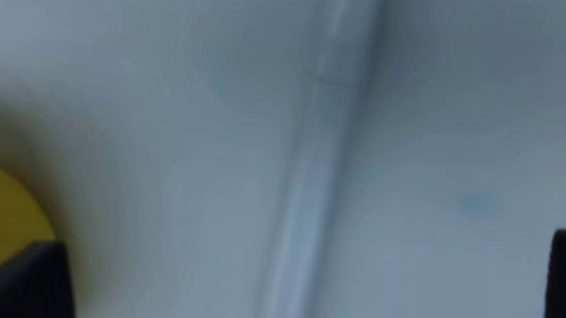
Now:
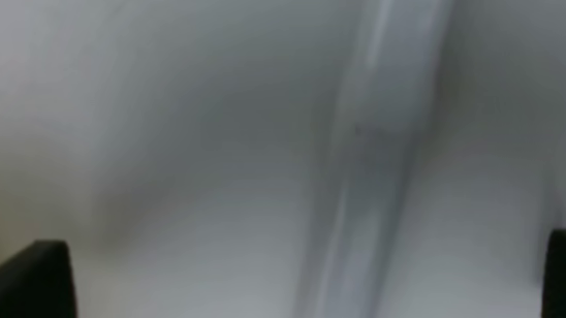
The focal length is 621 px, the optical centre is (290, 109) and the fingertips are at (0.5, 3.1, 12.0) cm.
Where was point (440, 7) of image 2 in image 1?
[373, 3]
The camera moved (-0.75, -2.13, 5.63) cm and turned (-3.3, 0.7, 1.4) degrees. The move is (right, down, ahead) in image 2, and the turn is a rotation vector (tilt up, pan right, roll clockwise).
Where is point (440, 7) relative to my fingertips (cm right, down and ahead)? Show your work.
Match in image 1: (373, 3)
Lens distortion: small
Without the rotation = (373, 3) rotated by (3.3, -0.7, -1.4) degrees = (363, -36)
Shift in x = 363 - 440 = -77 px
Pixels from centre = 363 - 290 = 73 px
Depth = (focal length * move right - pixels from centre * move ahead) / shift = (621 * (-0.75) - 73 * 5.63) / (-77) = (-465.75 - 410.99) / (-77) = -876.74 / (-77) = 11.4 cm
Right of the camera = (x - centre x) * depth / focal length = (440 - 290) * 11.4 / 621 = 2.8 cm
Down from the camera = (y - centre y) * depth / focal length = (7 - 109) * 11.4 / 621 = -1.9 cm
From the fingertips = (right, down, depth) - fingertips = (2.8, -1.9, 11.4) - (0.5, 3.1, 12.0) = (2.3, -5.0, -0.6) cm
Would the fingertips close on that exact spot? no
